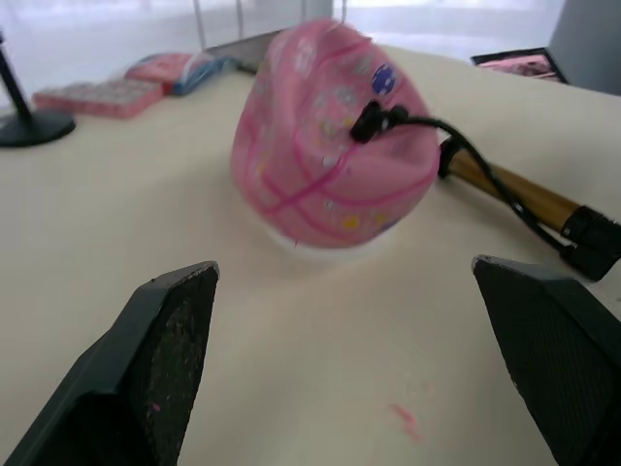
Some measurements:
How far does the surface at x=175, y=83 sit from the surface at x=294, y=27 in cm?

37

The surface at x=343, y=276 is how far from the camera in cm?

28

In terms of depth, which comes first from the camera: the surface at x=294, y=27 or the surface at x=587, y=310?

surface at x=587, y=310

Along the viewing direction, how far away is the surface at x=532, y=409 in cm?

8

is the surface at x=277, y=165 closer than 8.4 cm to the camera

no

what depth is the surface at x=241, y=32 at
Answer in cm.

76

